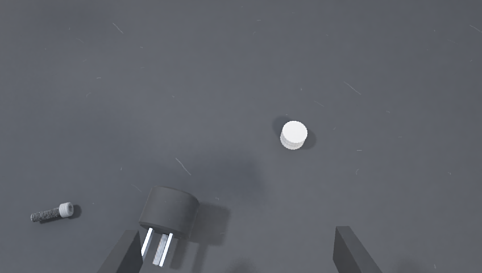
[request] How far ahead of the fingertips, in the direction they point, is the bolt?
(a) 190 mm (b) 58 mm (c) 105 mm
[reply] (b)
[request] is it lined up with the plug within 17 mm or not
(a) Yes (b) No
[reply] (b)
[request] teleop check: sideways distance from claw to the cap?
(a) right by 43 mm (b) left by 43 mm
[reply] (a)
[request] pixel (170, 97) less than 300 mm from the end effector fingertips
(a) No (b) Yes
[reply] (b)
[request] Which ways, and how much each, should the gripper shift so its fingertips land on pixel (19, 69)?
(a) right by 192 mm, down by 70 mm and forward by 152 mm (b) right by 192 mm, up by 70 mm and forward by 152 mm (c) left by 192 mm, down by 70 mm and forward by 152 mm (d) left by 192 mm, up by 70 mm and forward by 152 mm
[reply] (d)
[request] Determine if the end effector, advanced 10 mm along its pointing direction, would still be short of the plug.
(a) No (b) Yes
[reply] (b)
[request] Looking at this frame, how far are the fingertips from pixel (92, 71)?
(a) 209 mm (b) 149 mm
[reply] (a)
